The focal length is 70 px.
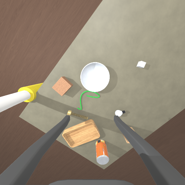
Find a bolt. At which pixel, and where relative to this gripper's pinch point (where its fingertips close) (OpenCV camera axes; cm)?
[75, 114], offset (-10.0, 8.4, 30.4)

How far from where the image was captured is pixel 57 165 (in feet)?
6.304

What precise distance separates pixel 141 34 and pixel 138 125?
529 millimetres

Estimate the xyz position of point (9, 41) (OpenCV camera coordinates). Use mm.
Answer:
(-1320, -809, 1176)

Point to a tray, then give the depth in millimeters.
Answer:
(81,133), 507 millimeters

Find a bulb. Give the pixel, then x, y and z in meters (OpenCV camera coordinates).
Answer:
[119, 112], at (0.160, 0.119, 0.432)

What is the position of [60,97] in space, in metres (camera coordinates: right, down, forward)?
(-0.190, 0.033, 0.440)

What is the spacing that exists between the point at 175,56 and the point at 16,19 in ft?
6.386

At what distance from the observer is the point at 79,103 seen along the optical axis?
0.451m

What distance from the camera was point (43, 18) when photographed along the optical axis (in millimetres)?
1101

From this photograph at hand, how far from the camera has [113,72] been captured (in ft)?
1.327

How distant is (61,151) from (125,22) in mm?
2452

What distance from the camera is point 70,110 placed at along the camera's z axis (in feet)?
1.516

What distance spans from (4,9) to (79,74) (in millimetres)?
1763

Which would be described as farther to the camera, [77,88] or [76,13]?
[76,13]

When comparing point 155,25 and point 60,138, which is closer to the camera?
point 155,25

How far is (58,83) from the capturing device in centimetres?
38.0

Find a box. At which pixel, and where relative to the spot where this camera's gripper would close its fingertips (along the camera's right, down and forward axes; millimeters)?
[62, 86], offset (-154, -83, 239)

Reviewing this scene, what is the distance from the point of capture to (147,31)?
0.356 meters

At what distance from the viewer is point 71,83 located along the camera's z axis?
0.406 meters

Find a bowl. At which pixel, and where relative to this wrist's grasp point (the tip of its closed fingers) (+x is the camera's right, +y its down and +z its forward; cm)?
(94,77), offset (1.5, -13.4, 26.2)

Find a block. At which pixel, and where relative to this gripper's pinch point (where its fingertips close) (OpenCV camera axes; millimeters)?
[141, 64], offset (246, -190, 227)

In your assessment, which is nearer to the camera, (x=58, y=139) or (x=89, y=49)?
(x=89, y=49)
